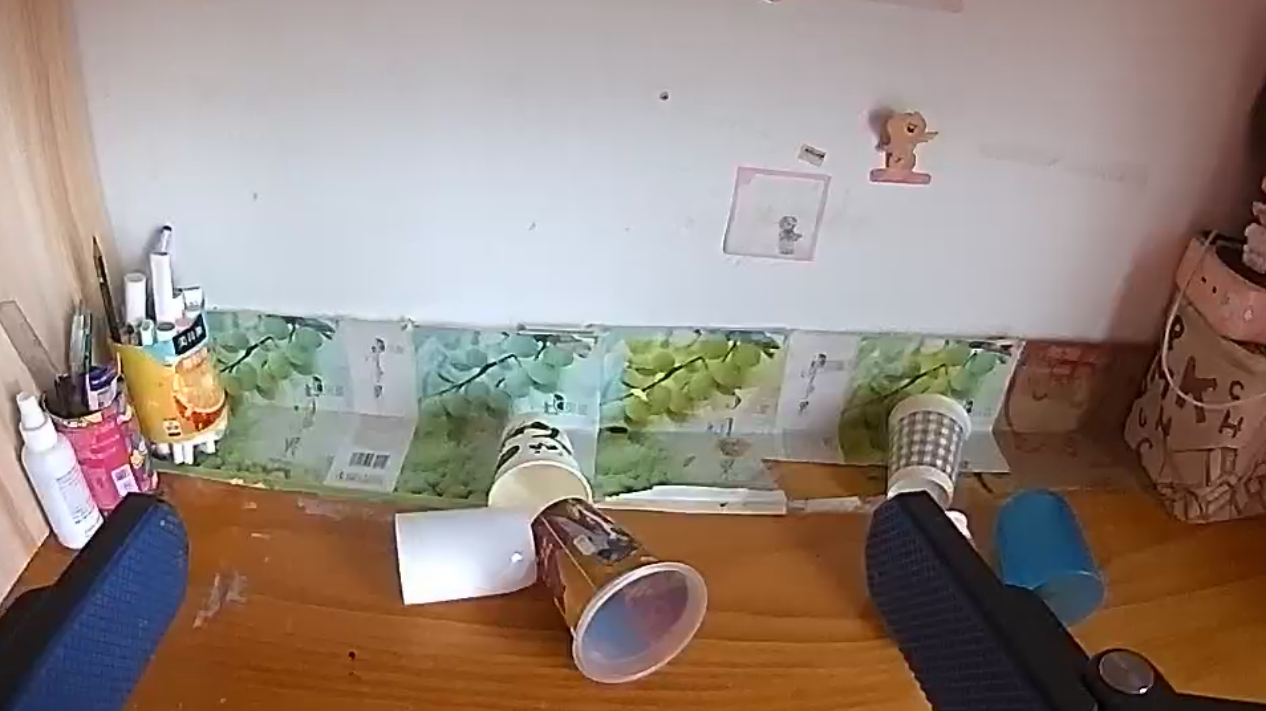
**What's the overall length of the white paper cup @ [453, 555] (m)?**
0.090

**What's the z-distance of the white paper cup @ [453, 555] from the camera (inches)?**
19.7

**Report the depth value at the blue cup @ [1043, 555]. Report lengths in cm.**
45.1

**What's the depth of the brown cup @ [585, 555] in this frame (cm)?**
47.0

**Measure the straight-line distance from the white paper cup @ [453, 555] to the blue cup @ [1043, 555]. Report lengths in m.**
0.407

